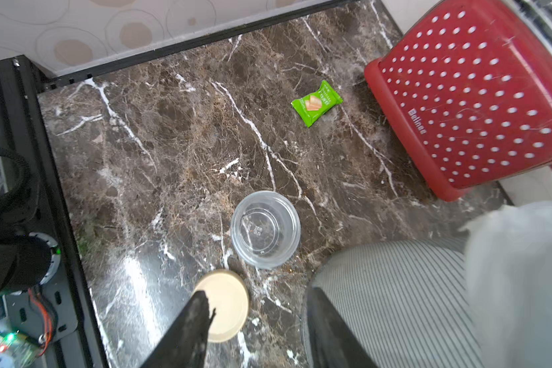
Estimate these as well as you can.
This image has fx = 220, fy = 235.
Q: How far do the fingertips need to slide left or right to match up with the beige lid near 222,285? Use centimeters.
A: 5.1 cm to the left
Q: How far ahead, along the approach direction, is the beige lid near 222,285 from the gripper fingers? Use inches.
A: ~5.9 in
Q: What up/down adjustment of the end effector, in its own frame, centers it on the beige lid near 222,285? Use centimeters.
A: 17.8 cm down
